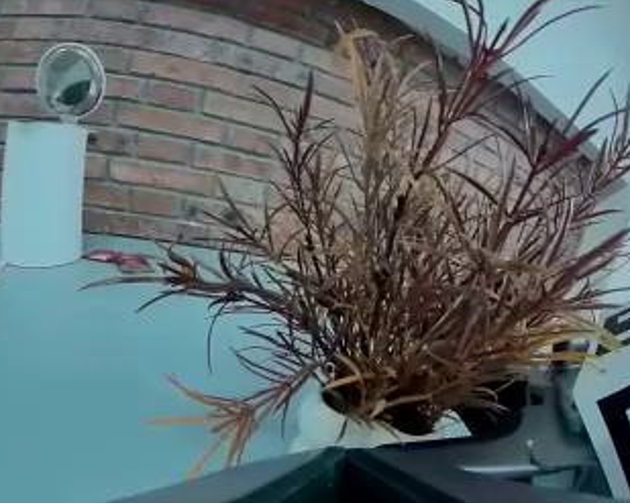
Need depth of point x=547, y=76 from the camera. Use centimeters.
That's 70.6 centimeters.
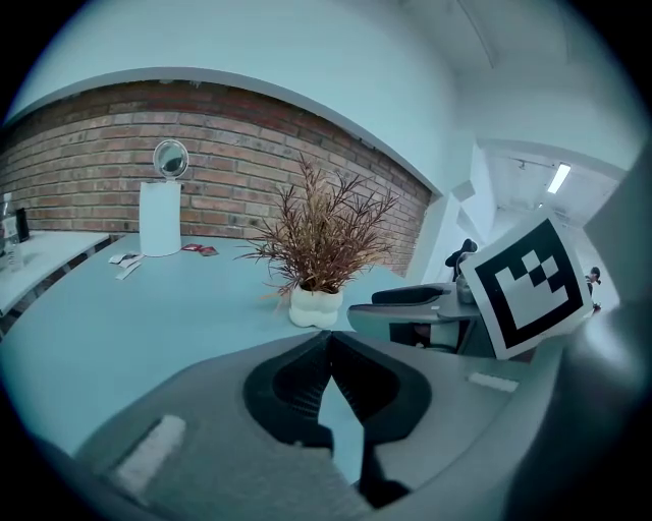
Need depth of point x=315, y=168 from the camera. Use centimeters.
That's 69.9 centimeters.
